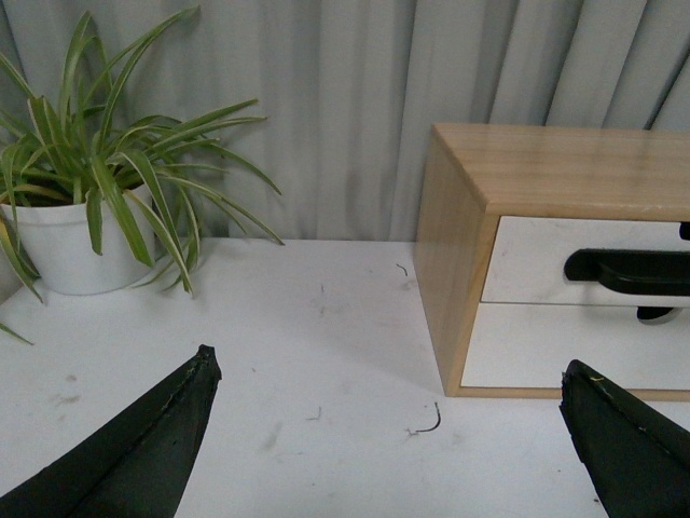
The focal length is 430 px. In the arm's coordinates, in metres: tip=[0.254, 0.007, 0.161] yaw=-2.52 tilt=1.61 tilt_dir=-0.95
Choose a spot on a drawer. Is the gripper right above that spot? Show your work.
Drawer: pixel (534, 260)
Going straight down, the gripper lands: below the picture
Offset right in the picture ≈ 0.145 m
Offset up in the picture ≈ 0.223 m
Picture right, in the arm's axes = (cos(yaw), sin(yaw)) = (cos(-2.52), sin(-2.52)) = (-0.813, -0.582)
Picture up, in the arm's axes = (-sin(yaw), cos(yaw)) = (0.582, -0.813)
Move = offset right * picture right + offset up * picture up = 0.145 * (-0.813, -0.582) + 0.223 * (0.582, -0.813) = (0.012, -0.266) m
New position = tip + move = (0.254, 0.007) + (0.012, -0.266) = (0.266, -0.259) m
Length of the move = sqrt(0.012^2 + (-0.266)^2) = 0.266 m
Lined up (within 0.02 m)? 0.266 >= 0.02, so no
